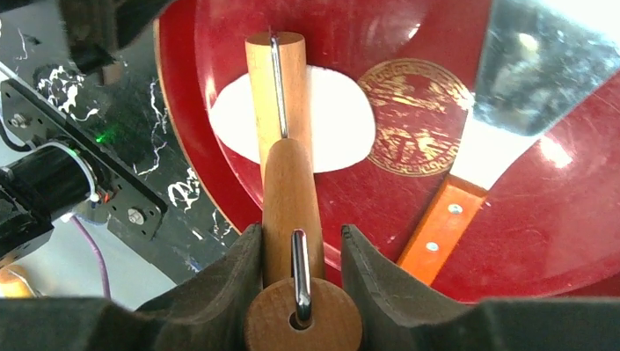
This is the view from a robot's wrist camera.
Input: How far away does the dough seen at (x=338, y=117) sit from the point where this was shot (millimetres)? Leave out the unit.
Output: 224
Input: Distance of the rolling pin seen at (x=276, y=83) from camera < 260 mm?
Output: yes
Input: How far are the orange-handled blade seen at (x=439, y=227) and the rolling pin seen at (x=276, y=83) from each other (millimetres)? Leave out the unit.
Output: 125
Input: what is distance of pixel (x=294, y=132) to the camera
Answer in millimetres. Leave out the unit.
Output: 206
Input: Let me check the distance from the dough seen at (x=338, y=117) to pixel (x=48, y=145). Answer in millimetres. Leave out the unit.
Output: 295
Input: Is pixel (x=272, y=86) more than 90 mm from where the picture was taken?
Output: yes
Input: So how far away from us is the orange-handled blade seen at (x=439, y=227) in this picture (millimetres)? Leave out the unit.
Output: 225
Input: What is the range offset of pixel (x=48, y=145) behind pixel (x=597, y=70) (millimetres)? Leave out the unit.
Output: 195
